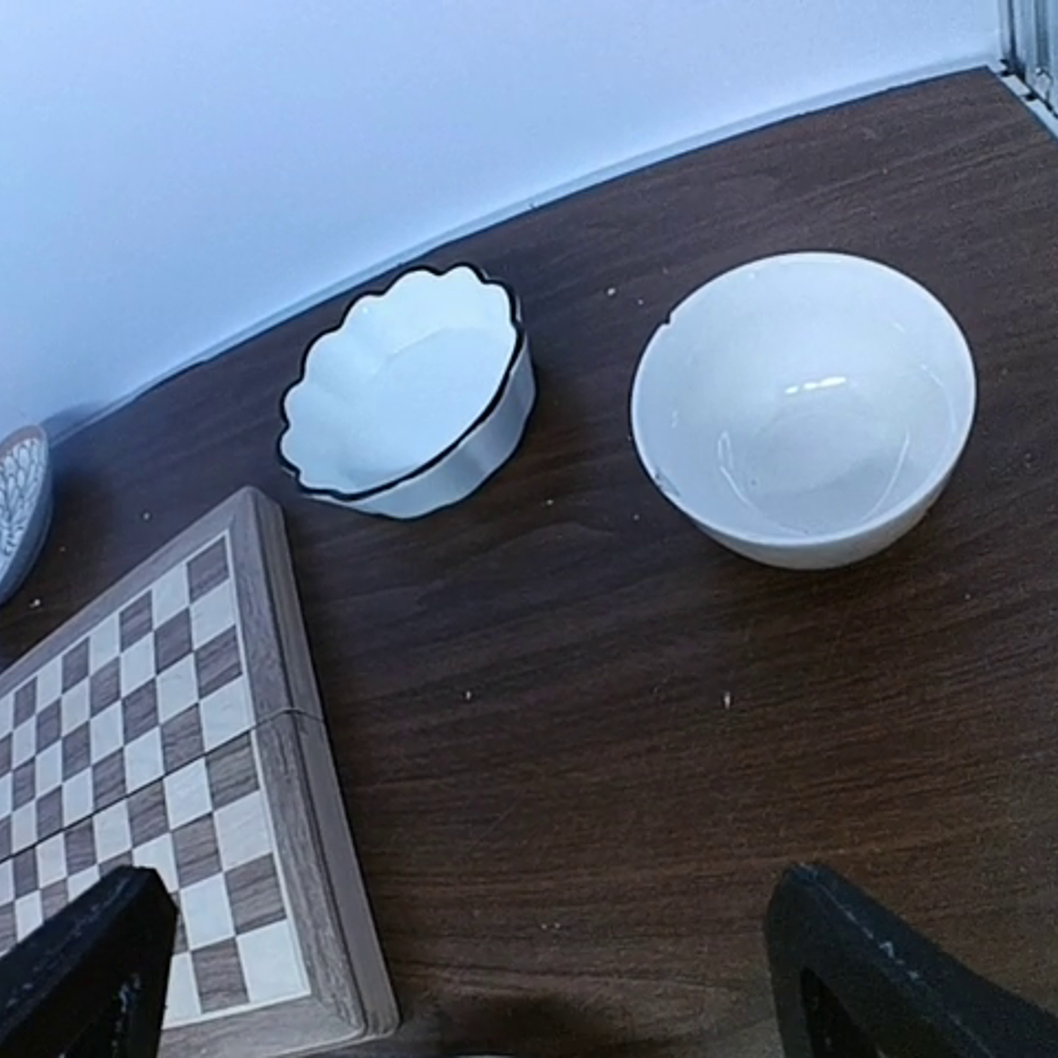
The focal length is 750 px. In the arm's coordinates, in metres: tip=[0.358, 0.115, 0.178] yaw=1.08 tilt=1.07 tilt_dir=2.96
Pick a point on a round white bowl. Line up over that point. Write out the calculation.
Round white bowl: at (801, 408)
Going straight down, the gripper lands at: (717, 924)
Error right in the image ≈ 0.069 m
Error up in the image ≈ 0.173 m
Image right, in the arm's axes = (cos(yaw), sin(yaw)) = (cos(1.08), sin(1.08)) = (0.471, 0.882)
Image up, in the arm's axes = (-sin(yaw), cos(yaw)) = (-0.882, 0.471)
Move = error right * image right + error up * image up = 0.069 * (0.471, 0.882) + 0.173 * (-0.882, 0.471) = (-0.120, 0.142) m
Goal = tip + move = (0.358, 0.115) + (-0.120, 0.142) = (0.238, 0.257) m
Length of the move = sqrt((-0.120)^2 + 0.142^2) = 0.186 m
Lined up already (within 0.02 m)? 0.186 >= 0.02, so no
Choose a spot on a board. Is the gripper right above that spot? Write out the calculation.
Board: at (150, 772)
Going straight down, the gripper lands at: (717, 924)
Error right in the image ≈ -0.258 m
Error up in the image ≈ 0.079 m
Image right, in the arm's axes = (cos(yaw), sin(yaw)) = (cos(1.08), sin(1.08)) = (0.471, 0.882)
Image up, in the arm's axes = (-sin(yaw), cos(yaw)) = (-0.882, 0.471)
Move = error right * image right + error up * image up = -0.258 * (0.471, 0.882) + 0.079 * (-0.882, 0.471) = (-0.191, -0.190) m
Goal = tip + move = (0.358, 0.115) + (-0.191, -0.190) = (0.167, -0.075) m
Length of the move = sqrt((-0.191)^2 + (-0.190)^2) = 0.269 m
Lined up (within 0.02 m)? 0.269 >= 0.02, so no
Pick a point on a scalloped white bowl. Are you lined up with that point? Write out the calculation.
Scalloped white bowl: at (404, 393)
Going straight down, the gripper lands at: (717, 924)
Error right in the image ≈ -0.117 m
Error up in the image ≈ 0.271 m
Image right, in the arm's axes = (cos(yaw), sin(yaw)) = (cos(1.08), sin(1.08)) = (0.471, 0.882)
Image up, in the arm's axes = (-sin(yaw), cos(yaw)) = (-0.882, 0.471)
Move = error right * image right + error up * image up = -0.117 * (0.471, 0.882) + 0.271 * (-0.882, 0.471) = (-0.294, 0.024) m
Goal = tip + move = (0.358, 0.115) + (-0.294, 0.024) = (0.064, 0.139) m
Length of the move = sqrt((-0.294)^2 + 0.024^2) = 0.295 m
Lined up (within 0.02 m)? 0.295 >= 0.02, so no
